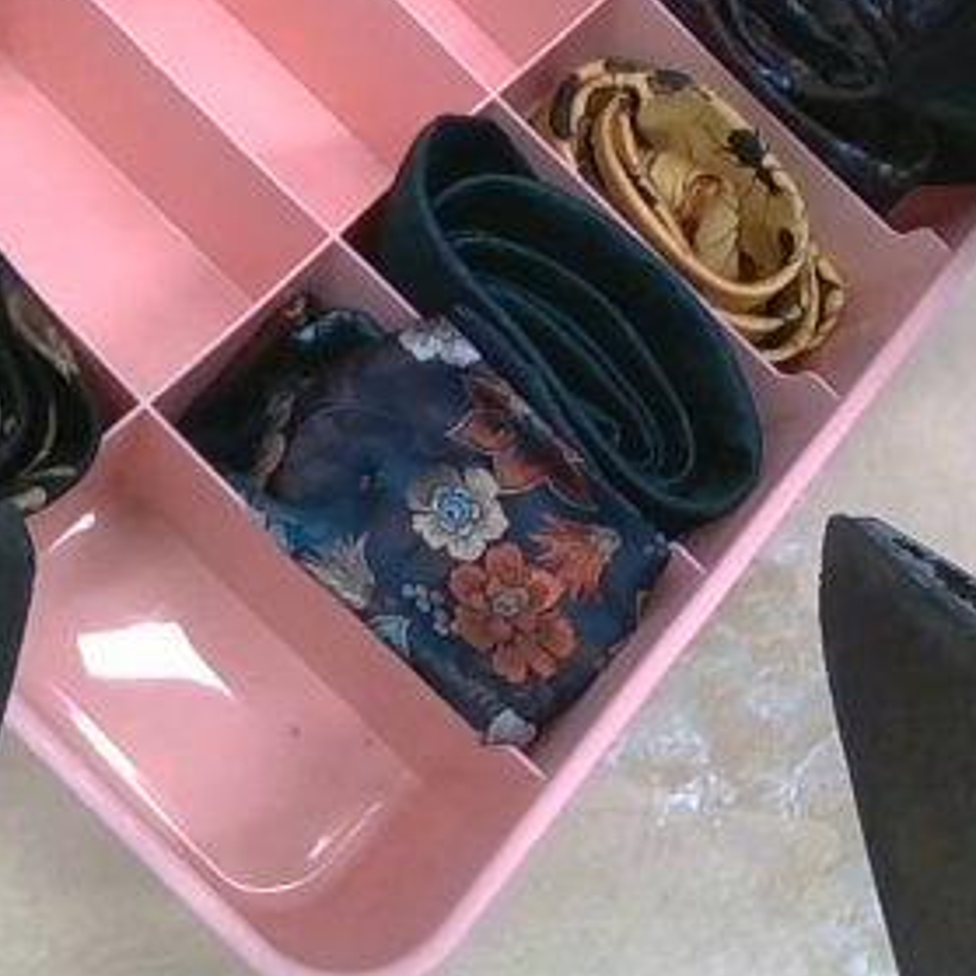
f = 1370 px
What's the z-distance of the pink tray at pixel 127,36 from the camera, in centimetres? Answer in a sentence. Relative to the camera, the pink tray at pixel 127,36 sits at a depth of 33.1 cm.
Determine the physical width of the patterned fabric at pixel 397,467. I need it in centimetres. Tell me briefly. The patterned fabric at pixel 397,467 is roughly 5.7 cm across.
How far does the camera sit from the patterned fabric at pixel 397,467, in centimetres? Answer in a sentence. In this image, the depth of the patterned fabric at pixel 397,467 is roughly 29.3 cm.
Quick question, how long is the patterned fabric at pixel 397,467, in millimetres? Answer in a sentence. The true length of the patterned fabric at pixel 397,467, not its pixel size, is 107 mm.
